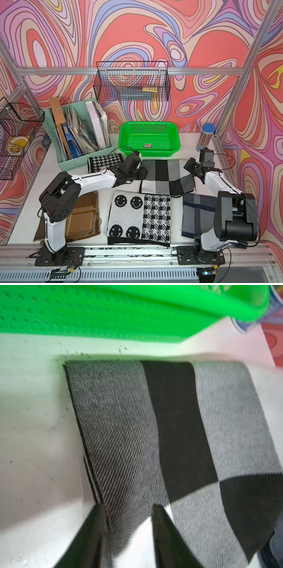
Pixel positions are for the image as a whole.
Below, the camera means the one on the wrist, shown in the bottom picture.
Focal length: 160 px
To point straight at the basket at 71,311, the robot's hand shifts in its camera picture up.
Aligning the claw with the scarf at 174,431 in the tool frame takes 2.0 inches to the right and 0.1 inches up.
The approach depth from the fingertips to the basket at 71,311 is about 3.3 inches.
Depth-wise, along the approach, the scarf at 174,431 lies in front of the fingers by 3.5 inches.
